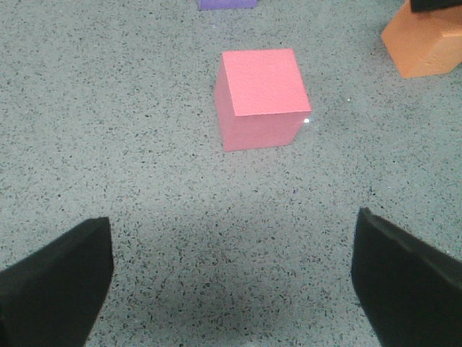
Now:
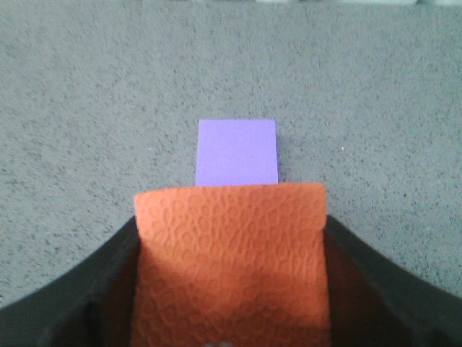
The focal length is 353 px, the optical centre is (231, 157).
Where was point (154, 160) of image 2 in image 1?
out of view
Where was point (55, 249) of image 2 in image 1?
[78, 38]
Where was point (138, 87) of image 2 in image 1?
out of view
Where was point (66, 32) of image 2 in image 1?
out of view
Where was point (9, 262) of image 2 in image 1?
[36, 51]
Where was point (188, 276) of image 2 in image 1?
out of view
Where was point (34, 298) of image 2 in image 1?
on the gripper
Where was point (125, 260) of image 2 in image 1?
on the gripper
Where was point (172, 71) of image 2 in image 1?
out of view
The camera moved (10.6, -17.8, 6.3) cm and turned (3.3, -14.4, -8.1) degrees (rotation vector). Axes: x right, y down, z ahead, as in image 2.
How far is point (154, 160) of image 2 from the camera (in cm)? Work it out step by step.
Match in image 1: out of view, so can't triangulate
Depth by eye ≈ 33.2 cm
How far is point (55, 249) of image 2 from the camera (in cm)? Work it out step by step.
Match in image 1: (78, 38)
Lens distortion: small
With the camera's turn undone = (78, 38) rotated by (-3.3, 14.4, 8.1) degrees = (191, 55)
Disparity in y = 55 − 249 = -194 px
Pixels from centre = 55 − 157 = -102 px
Depth = (focal length × move down − pixels from centre × move ahead) ÷ disparity = (353 × (-17.8) − (-102) × 6.3) ÷ (-194) = (-6283.4 − (-642.6)) ÷ (-194) = -5640.8 ÷ (-194) = 29.1 cm
